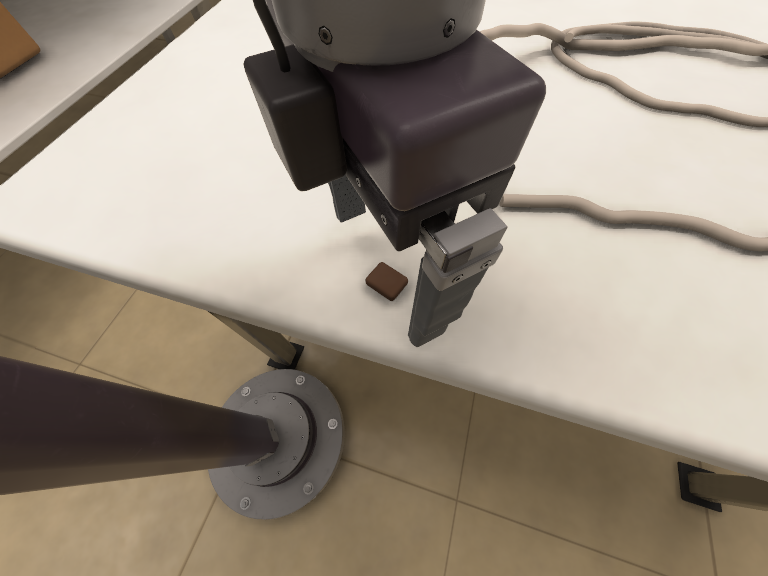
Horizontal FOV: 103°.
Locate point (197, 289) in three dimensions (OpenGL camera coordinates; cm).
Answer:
(-16.1, -0.1, -26.4)

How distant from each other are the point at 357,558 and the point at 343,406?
34.7cm

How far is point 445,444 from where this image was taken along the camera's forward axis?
844 millimetres

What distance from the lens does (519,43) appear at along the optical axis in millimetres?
439

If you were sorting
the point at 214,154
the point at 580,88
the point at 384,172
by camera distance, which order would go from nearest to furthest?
the point at 384,172
the point at 214,154
the point at 580,88

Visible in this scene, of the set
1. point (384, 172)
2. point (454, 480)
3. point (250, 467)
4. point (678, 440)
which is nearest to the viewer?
point (384, 172)

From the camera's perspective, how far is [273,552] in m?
0.743

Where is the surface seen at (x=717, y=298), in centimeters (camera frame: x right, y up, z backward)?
(27.3, -0.9, -25.1)

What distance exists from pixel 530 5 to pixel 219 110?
51.0 cm

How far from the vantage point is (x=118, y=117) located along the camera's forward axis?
0.375 metres

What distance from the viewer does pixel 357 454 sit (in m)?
0.837

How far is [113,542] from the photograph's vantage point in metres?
0.757

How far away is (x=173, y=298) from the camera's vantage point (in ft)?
0.923

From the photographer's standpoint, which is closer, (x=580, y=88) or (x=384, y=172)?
(x=384, y=172)

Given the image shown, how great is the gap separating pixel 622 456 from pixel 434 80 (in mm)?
1099

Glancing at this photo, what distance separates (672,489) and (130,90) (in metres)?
1.383

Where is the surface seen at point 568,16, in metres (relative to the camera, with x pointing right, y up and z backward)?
(0.285, 0.420, -0.473)

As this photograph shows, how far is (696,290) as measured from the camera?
0.835ft

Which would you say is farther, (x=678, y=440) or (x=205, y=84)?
(x=205, y=84)

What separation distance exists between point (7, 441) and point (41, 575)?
947 millimetres

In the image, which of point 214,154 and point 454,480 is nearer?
point 214,154

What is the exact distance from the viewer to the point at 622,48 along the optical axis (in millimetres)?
412

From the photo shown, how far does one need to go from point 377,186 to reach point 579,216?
10.68 inches
